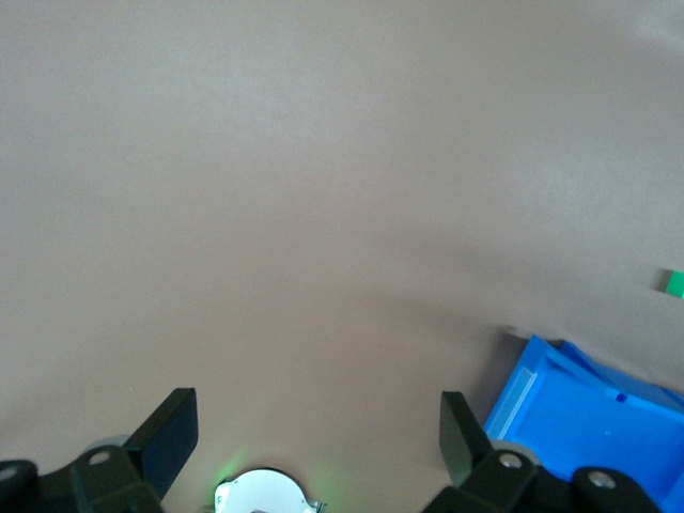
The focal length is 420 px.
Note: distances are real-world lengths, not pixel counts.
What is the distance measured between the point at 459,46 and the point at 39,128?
633 mm

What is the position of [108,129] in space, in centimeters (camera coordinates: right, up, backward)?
(-35.7, 19.8, -62.0)

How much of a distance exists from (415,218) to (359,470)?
451 mm

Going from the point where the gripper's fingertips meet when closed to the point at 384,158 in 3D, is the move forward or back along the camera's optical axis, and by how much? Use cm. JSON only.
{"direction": "forward", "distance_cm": 43.9}

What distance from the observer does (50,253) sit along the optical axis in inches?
26.37

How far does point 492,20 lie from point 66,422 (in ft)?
3.122

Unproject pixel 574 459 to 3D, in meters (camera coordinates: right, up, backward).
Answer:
(0.381, -0.329, -0.681)

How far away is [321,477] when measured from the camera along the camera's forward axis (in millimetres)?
732

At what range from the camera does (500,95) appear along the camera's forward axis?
573 millimetres

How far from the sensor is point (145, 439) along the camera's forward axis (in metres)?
0.115

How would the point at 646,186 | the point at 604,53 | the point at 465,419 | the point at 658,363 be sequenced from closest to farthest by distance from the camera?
the point at 465,419 < the point at 604,53 < the point at 646,186 < the point at 658,363

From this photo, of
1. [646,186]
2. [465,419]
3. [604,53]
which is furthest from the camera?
[646,186]

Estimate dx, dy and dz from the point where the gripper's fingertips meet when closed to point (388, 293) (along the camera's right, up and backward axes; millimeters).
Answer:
(78, 12, -484)

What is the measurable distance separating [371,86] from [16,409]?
2.720ft

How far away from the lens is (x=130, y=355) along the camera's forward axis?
0.701 m

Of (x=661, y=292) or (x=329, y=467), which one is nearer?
(x=661, y=292)

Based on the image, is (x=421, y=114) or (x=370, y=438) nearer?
(x=421, y=114)

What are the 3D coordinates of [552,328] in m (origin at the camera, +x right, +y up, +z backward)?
(0.323, -0.106, -0.643)

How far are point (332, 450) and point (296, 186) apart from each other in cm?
45.5

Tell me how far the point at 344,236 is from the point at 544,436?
1.526 ft

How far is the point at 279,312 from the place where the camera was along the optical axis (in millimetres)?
667

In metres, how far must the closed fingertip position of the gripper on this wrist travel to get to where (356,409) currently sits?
0.566

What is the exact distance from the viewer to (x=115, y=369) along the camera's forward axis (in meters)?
0.709

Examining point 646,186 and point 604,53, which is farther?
point 646,186

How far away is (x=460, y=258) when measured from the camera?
24.73 inches

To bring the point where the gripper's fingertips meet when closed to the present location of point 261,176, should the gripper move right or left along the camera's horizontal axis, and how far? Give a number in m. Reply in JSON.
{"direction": "left", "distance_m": 0.116}

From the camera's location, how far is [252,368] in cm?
69.2
